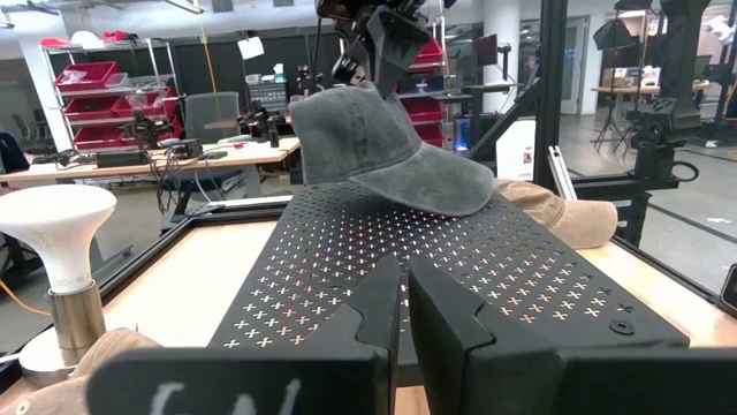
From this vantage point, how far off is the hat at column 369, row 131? 12.1 in
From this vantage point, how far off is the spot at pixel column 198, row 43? 188.0 in
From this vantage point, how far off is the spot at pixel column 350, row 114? 11.8 in
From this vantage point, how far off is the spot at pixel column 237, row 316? 8.1 in
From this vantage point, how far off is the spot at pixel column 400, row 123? 13.0 in
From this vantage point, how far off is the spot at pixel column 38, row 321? 82.6 in
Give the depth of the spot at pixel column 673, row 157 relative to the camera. 30.2 in
